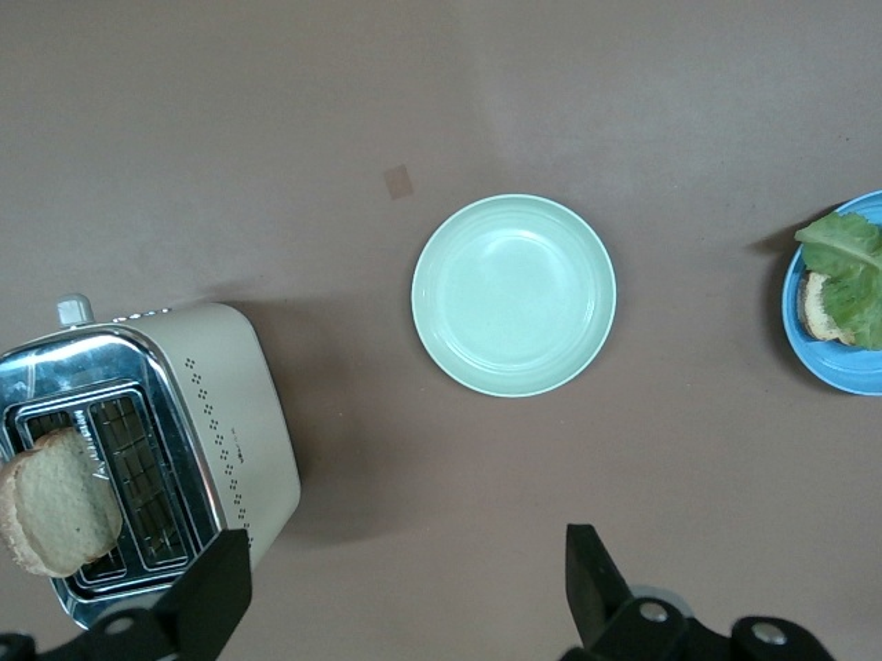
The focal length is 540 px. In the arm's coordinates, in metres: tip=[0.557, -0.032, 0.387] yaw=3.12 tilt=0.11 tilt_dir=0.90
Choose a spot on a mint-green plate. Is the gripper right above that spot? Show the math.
Mint-green plate: at (513, 295)
Spot straight below the gripper: (461, 330)
Offset right in the image ≈ 0.053 m
Offset up in the image ≈ 0.035 m
Image right, in the arm's axes = (cos(yaw), sin(yaw)) = (cos(3.12), sin(3.12)) = (-1.000, 0.022)
Image up, in the arm's axes = (-sin(yaw), cos(yaw)) = (-0.022, -1.000)
Move = offset right * image right + offset up * image up = 0.053 * (-1.000, 0.022) + 0.035 * (-0.022, -1.000) = (-0.054, -0.034) m
Goal = tip + move = (0.557, -0.032) + (-0.054, -0.034) = (0.503, -0.066) m
Length of the move = sqrt((-0.054)^2 + (-0.034)^2) = 0.064 m
Lined up (within 0.02 m)? 0.064 >= 0.02, so no
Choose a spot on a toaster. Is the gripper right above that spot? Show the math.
Toaster: at (167, 391)
Spot straight below the gripper: (461, 330)
Offset right in the image ≈ -0.210 m
Offset up in the image ≈ -0.016 m
Image right, in the arm's axes = (cos(yaw), sin(yaw)) = (cos(3.12), sin(3.12)) = (-1.000, 0.022)
Image up, in the arm's axes = (-sin(yaw), cos(yaw)) = (-0.022, -1.000)
Move = offset right * image right + offset up * image up = -0.210 * (-1.000, 0.022) + (-0.016) * (-0.022, -1.000) = (0.210, 0.011) m
Goal = tip + move = (0.557, -0.032) + (0.210, 0.011) = (0.767, -0.021) m
Length of the move = sqrt(0.210^2 + 0.011^2) = 0.210 m
Lined up (within 0.02 m)? 0.210 >= 0.02, so no
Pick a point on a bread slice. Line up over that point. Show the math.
Bread slice: at (59, 510)
Spot straight below the gripper: (461, 330)
Offset right in the image ≈ -0.289 m
Offset up in the image ≈ -0.100 m
Image right, in the arm's axes = (cos(yaw), sin(yaw)) = (cos(3.12), sin(3.12)) = (-1.000, 0.022)
Image up, in the arm's axes = (-sin(yaw), cos(yaw)) = (-0.022, -1.000)
Move = offset right * image right + offset up * image up = -0.289 * (-1.000, 0.022) + (-0.100) * (-0.022, -1.000) = (0.291, 0.094) m
Goal = tip + move = (0.557, -0.032) + (0.291, 0.094) = (0.848, 0.062) m
Length of the move = sqrt(0.291^2 + 0.094^2) = 0.306 m
Lined up to begin with (within 0.02 m)? 0.306 >= 0.02, so no
